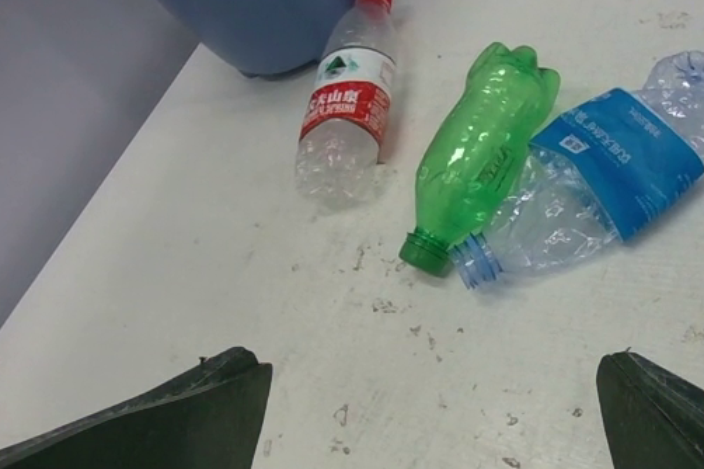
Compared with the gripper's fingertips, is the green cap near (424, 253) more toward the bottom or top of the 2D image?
top
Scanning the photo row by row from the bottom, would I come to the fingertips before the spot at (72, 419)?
no
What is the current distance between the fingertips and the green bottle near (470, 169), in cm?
about 25.6 centimetres
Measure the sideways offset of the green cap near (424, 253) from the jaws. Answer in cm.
left 0.9 centimetres
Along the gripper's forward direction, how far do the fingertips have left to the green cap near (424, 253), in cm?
about 19.1 centimetres
